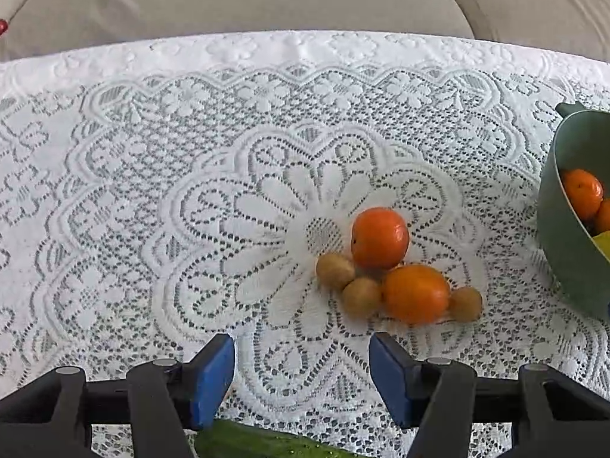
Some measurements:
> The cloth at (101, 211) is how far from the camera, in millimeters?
335 millimeters
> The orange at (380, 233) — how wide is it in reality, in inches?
1.6 inches
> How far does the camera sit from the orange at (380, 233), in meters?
0.292 meters
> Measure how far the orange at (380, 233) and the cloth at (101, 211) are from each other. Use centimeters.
21.9 centimeters
